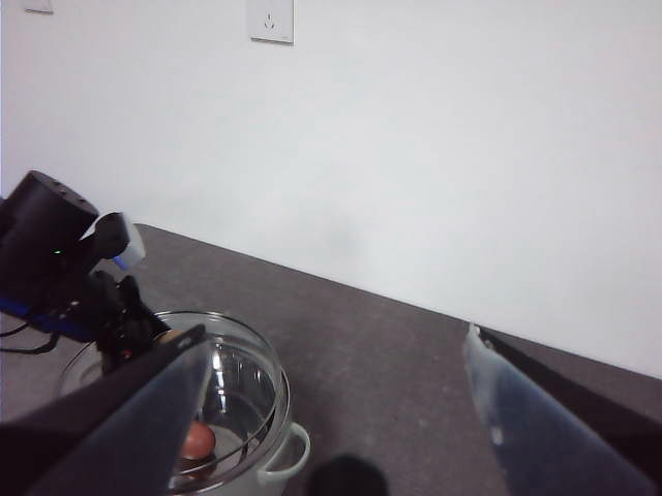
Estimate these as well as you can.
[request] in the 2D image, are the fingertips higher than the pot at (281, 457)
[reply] Yes.
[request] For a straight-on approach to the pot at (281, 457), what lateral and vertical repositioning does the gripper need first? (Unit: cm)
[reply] I'd say 6.1 centimetres to the left and 32.4 centimetres down.
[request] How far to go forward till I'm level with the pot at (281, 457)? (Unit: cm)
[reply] The pot at (281, 457) is 27.5 centimetres ahead.
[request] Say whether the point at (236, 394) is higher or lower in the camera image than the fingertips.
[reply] The point at (236, 394) is lower in the camera image.
